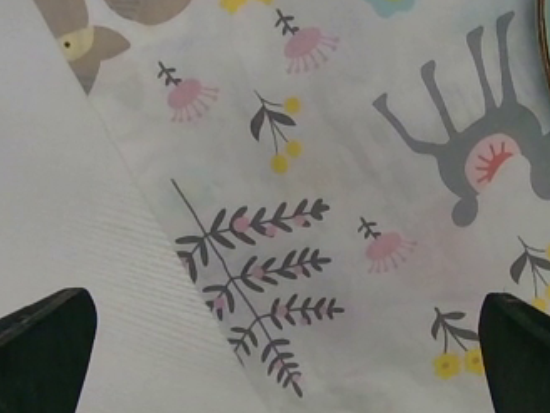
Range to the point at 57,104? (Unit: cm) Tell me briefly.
It's about 30.1 centimeters away.
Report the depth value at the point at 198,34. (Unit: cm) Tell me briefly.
Close to 29.1 centimeters.
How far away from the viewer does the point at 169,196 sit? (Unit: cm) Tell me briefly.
About 30.5 centimeters.
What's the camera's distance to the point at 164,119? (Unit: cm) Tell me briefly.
Looks like 29.8 centimeters.
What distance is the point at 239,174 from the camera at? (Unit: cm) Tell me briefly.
The camera is 30.0 centimeters from the point at 239,174.
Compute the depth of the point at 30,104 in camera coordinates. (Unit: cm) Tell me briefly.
I'd say 30.2 centimeters.
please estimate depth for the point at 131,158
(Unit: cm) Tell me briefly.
Close to 30.3 centimeters.
